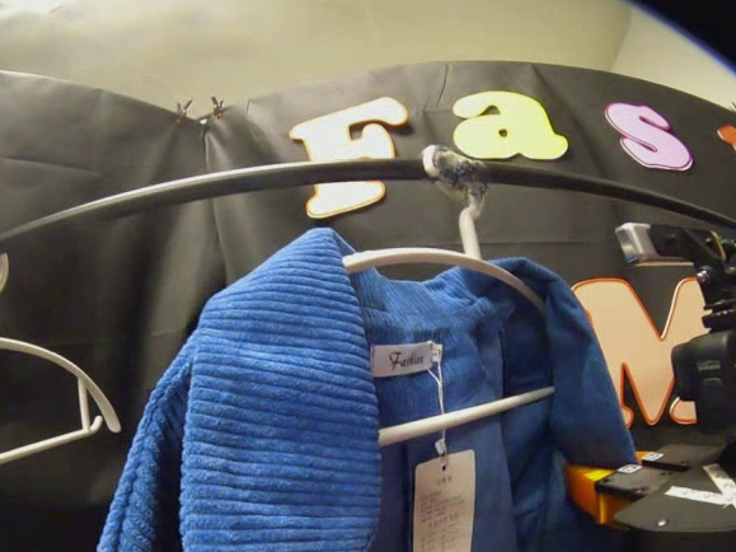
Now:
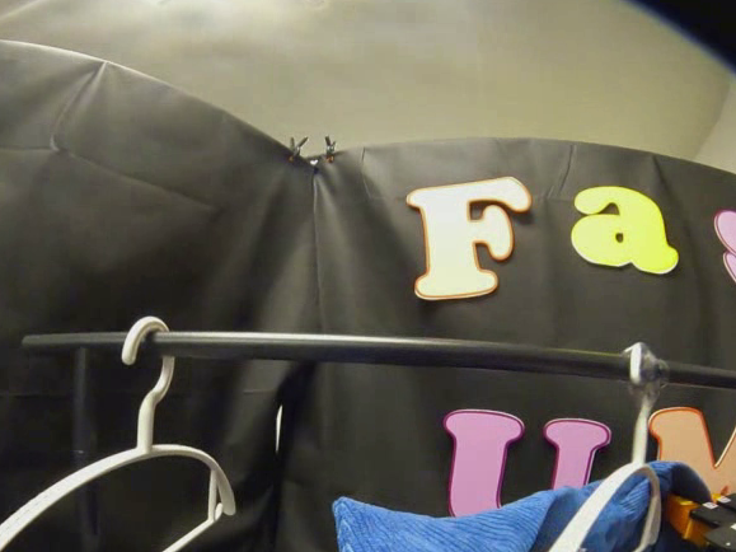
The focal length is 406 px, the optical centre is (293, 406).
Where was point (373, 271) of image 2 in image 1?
[267, 205]
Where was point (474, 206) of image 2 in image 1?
[354, 128]
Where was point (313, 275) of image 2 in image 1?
[211, 219]
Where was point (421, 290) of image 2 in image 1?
[311, 211]
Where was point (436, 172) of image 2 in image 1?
[316, 106]
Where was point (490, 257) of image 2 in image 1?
[373, 169]
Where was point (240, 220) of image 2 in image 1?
[127, 180]
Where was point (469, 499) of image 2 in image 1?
hidden
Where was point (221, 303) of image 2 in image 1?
[118, 253]
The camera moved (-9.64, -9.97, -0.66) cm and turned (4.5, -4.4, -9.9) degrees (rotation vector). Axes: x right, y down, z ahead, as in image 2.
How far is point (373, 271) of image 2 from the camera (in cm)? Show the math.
In image 1: (267, 205)
Lens distortion: too large to triangulate
Depth ≈ 86.9 cm
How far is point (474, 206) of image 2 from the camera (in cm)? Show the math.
In image 1: (354, 128)
Lens distortion: too large to triangulate
Depth ≈ 72.4 cm
